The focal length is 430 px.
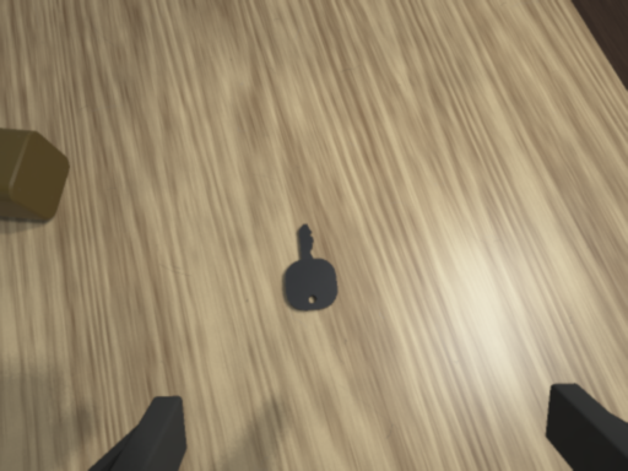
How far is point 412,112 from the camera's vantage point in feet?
0.81

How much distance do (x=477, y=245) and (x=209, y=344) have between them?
0.472 feet

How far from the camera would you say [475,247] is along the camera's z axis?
8.67 inches

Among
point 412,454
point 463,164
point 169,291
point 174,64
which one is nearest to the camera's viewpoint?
point 412,454

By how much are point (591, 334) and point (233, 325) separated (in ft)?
0.57

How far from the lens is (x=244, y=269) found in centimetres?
21.7

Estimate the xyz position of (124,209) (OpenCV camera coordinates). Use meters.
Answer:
(-0.101, -0.014, 0.228)

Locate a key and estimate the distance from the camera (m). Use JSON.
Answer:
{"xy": [310, 277], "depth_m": 0.212}

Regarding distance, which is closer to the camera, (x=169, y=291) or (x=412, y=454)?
(x=412, y=454)

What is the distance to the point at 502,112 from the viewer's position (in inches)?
9.64

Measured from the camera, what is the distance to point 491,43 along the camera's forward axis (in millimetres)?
260

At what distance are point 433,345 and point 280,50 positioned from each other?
7.49 inches

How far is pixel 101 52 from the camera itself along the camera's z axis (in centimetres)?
26.0

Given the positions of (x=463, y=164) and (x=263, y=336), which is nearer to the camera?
(x=263, y=336)

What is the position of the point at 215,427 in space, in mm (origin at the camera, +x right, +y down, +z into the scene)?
(-45, 88, 195)

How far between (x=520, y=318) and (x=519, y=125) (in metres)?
0.11

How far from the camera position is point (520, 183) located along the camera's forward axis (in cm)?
23.1

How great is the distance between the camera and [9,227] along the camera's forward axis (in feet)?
0.74
